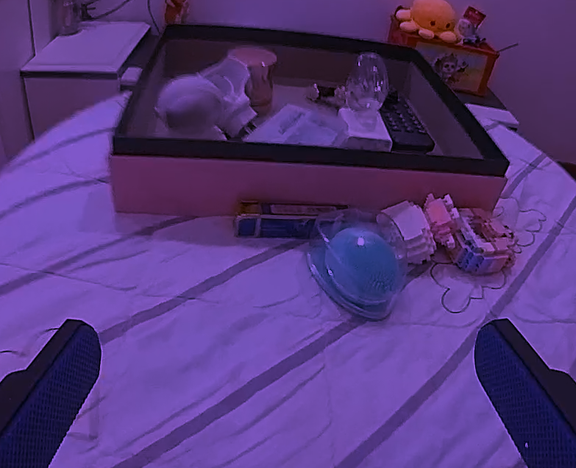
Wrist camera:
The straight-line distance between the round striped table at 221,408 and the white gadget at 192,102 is 20cm.
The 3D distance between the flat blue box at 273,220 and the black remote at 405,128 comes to 18cm.
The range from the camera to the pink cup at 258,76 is 38cm.
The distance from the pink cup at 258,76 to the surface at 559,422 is 37cm.
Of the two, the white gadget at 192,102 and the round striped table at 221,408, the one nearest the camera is the round striped table.
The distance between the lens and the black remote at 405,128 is 39cm.
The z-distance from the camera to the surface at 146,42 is 130cm.
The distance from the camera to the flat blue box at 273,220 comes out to 29cm.
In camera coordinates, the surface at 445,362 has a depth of 24cm.
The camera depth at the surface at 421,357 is 24cm.
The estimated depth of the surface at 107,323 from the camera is 23cm.
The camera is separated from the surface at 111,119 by 38cm.
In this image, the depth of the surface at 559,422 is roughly 7cm.
